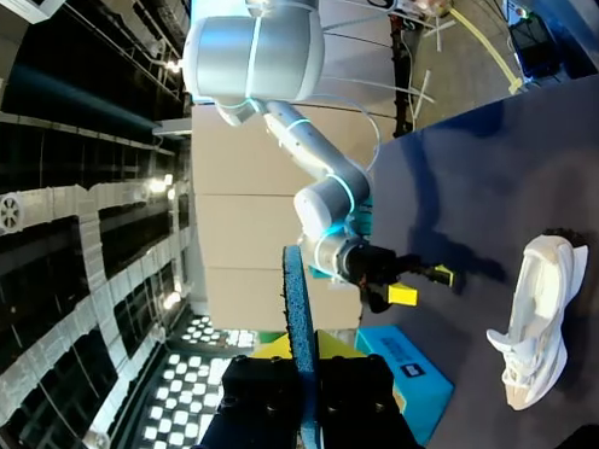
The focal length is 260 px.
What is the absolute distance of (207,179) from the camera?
2120 mm

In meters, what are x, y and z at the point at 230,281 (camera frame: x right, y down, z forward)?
(-0.715, 0.583, 2.509)

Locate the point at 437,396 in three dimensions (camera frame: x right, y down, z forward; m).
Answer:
(0.320, 0.402, 0.431)

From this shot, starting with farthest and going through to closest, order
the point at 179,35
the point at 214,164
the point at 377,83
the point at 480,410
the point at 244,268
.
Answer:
1. the point at 179,35
2. the point at 244,268
3. the point at 214,164
4. the point at 377,83
5. the point at 480,410

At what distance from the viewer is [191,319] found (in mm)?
7641

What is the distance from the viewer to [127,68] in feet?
13.065

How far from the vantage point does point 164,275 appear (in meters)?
7.352

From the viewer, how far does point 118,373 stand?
407.4 centimetres

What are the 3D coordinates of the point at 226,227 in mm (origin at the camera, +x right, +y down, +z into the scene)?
(-677, 25, 2304)

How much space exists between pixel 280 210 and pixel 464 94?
5.792ft

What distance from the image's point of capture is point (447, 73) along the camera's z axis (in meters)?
1.384

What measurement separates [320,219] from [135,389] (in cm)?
703.5

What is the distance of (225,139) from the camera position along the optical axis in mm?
2001

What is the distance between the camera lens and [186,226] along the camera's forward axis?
7565 millimetres

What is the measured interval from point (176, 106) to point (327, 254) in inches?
322.24

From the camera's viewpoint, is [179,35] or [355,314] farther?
[179,35]

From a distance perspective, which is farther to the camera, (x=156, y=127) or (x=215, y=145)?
(x=156, y=127)

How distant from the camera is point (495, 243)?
39.2 cm

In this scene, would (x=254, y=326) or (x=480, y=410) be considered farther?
(x=254, y=326)

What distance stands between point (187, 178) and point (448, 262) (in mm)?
7869

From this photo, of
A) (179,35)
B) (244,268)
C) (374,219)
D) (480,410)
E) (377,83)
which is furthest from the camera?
(179,35)

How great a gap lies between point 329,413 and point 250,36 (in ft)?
1.125

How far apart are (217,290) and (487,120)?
2.636 metres
